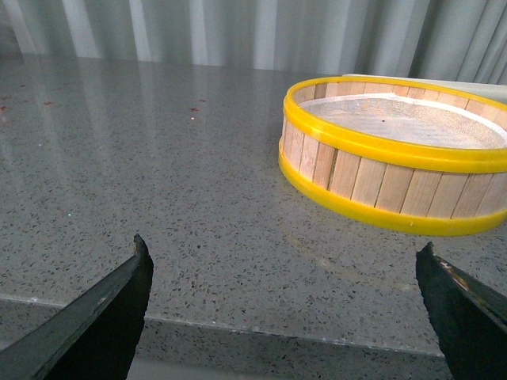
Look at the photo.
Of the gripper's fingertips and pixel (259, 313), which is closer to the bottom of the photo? pixel (259, 313)
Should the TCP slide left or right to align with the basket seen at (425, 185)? right
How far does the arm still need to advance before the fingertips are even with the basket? 10.8 centimetres
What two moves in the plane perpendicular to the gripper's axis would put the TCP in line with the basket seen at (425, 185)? 10.6 centimetres to the right, then 3.1 centimetres down
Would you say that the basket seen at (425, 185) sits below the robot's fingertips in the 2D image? no
